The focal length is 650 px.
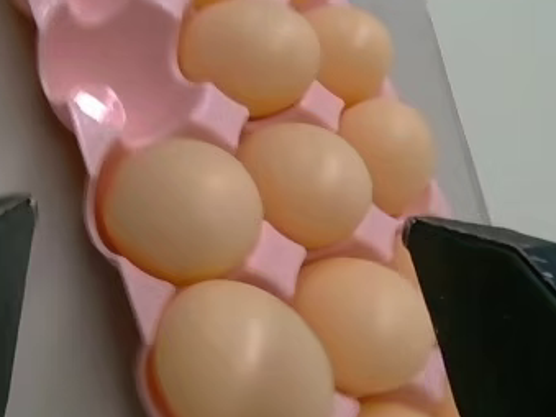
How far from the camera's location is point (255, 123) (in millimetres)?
204

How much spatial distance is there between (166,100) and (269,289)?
0.066 metres

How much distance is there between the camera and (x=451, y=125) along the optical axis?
0.331 meters

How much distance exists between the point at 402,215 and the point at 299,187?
0.184 feet

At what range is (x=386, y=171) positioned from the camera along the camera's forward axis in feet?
0.716

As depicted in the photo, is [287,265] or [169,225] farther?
[287,265]

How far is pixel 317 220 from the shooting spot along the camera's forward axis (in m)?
0.190

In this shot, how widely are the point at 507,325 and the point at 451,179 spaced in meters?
0.240

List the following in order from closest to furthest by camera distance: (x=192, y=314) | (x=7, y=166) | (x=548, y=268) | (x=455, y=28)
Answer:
1. (x=548, y=268)
2. (x=192, y=314)
3. (x=7, y=166)
4. (x=455, y=28)

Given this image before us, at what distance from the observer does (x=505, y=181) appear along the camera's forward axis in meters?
0.339

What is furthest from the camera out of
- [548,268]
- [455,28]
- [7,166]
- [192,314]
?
[455,28]

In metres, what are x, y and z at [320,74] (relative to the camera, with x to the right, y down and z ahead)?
(0.014, -0.046, 0.225)

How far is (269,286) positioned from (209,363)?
0.036 meters

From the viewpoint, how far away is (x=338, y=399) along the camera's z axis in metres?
0.183

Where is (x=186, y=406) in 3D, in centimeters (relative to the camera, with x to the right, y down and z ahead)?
(-2.2, 4.6, 15.2)

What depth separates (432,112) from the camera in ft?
1.066

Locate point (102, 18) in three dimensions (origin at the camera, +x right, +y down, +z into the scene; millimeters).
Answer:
(-54, -59, 194)

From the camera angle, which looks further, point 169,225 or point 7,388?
point 169,225

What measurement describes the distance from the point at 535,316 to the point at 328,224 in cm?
11.7

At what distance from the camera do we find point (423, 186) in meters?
0.228

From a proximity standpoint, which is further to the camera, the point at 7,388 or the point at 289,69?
the point at 289,69

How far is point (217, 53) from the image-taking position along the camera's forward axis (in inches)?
7.75

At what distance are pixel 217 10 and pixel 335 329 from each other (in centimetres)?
10.3
